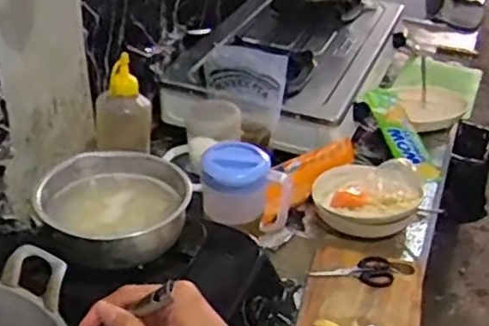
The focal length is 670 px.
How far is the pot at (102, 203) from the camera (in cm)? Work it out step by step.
Endpoints: (32, 201), (191, 201)
Real size ≈ 20.9 cm
Size in the image = 191 - 32 = 159 px
Distance = focal length * real size / size in the image = 670 * 20.9 / 159 = 88.1 cm
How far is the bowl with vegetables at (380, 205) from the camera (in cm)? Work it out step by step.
Endpoints: (311, 197), (423, 197)
Real size ≈ 19.2 cm
Size in the image = 423 - 311 = 112 px
Distance = focal length * real size / size in the image = 670 * 19.2 / 112 = 114.9 cm
